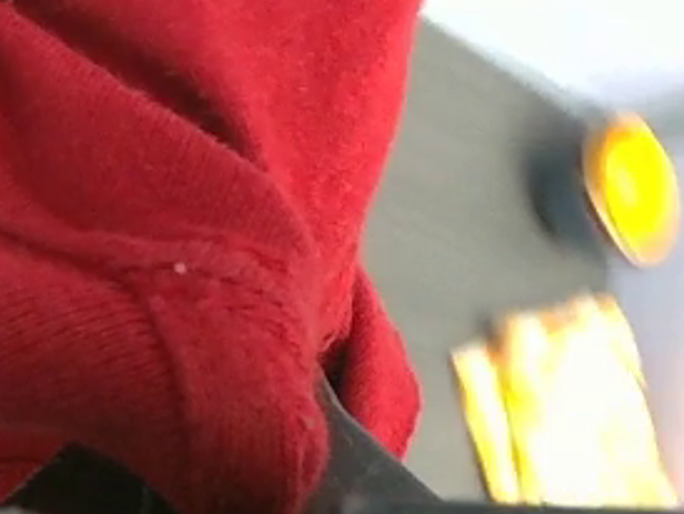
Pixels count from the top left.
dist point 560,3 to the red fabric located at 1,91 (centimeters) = 88.0
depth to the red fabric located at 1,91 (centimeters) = 9.6
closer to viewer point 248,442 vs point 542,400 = point 248,442
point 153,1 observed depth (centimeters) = 10.2
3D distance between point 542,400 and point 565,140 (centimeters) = 28.8
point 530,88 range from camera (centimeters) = 99.1
